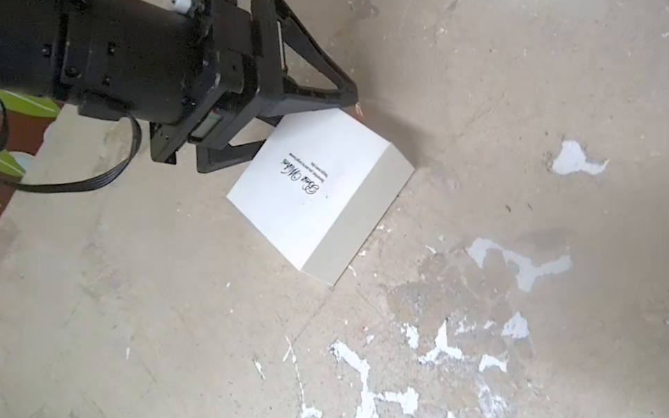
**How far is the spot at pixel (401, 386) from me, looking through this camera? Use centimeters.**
26.7 cm.

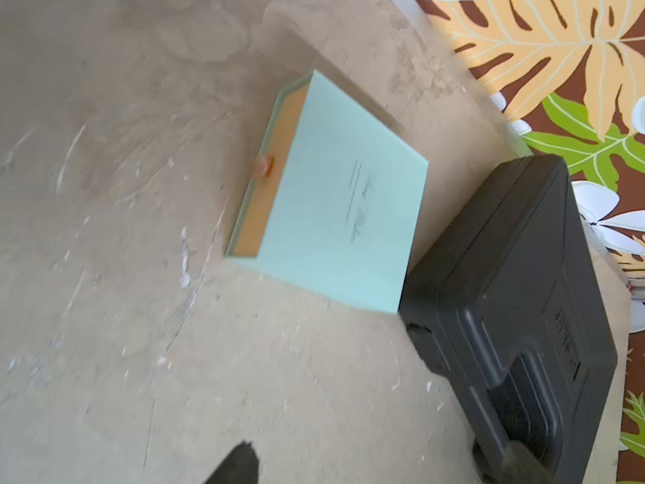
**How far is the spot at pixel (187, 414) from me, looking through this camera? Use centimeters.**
19.5 cm.

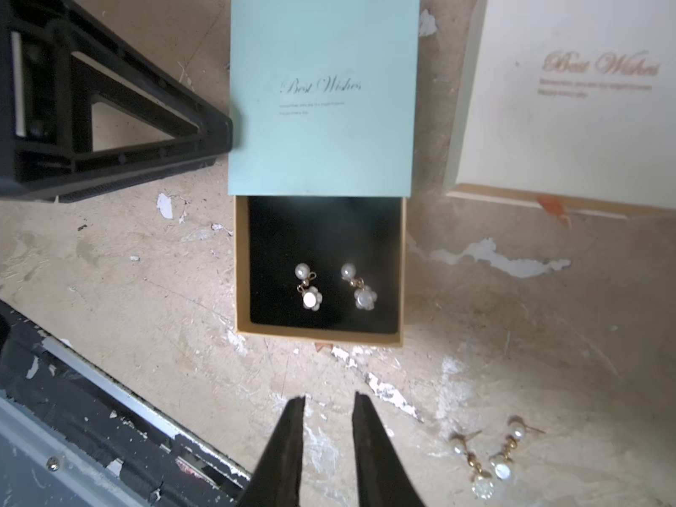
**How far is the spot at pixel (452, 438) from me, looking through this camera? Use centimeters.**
16.8 cm.

